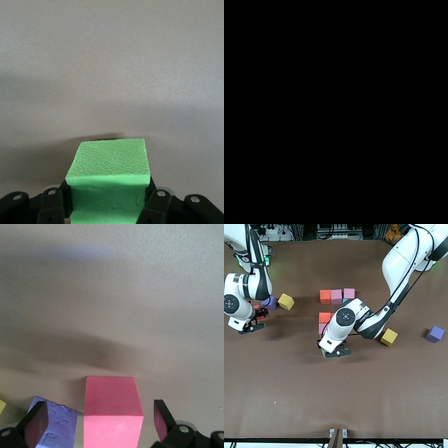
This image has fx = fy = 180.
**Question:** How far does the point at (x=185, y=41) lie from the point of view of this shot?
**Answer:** 19.7 cm

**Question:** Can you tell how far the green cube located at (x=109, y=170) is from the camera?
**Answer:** 12.4 cm

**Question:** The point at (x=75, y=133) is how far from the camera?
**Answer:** 19.2 cm

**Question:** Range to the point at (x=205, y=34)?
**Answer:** 19.9 cm

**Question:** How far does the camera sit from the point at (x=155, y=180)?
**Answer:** 21.7 cm

